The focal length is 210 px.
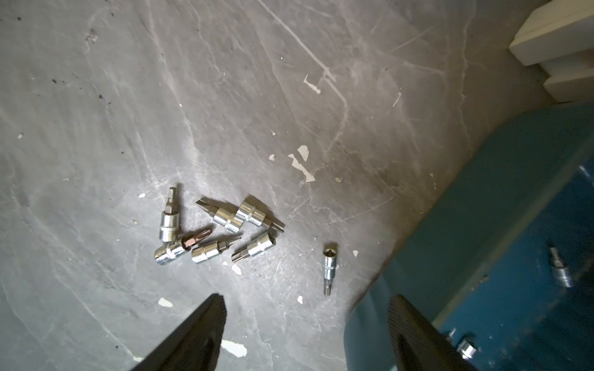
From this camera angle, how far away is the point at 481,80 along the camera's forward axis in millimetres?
139

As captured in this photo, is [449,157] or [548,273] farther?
[548,273]

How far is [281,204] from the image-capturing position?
149mm

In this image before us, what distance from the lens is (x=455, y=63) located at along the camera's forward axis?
135 mm

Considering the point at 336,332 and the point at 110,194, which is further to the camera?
the point at 336,332

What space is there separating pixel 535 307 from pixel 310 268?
0.640 ft

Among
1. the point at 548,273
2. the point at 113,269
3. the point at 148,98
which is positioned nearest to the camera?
the point at 148,98

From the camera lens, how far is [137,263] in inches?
5.94

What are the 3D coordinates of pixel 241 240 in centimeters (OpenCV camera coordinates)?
(-4.5, 3.7, 15.3)

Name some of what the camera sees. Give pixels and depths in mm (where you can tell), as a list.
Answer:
- tabletop (96, 128): 130 mm
- storage box (482, 225)

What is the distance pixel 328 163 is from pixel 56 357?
9.92 inches

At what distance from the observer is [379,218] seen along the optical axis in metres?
0.156

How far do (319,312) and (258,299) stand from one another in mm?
50

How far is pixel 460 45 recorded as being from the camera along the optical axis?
133 millimetres

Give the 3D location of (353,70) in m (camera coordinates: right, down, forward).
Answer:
(0.031, -0.068, 0.133)

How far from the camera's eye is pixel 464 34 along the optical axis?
5.20 inches

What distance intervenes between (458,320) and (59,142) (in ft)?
1.043

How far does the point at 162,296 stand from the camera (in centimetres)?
15.8
